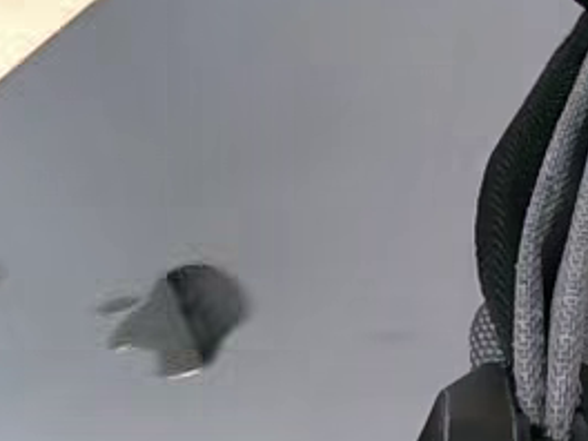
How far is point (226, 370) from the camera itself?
172 millimetres

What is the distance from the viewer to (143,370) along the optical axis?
180 mm

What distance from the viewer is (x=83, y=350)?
19.0cm

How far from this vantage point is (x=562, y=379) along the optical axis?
0.251 feet

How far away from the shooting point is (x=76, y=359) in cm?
18.9

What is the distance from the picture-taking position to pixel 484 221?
3.70 inches

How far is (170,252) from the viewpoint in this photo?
0.198 metres
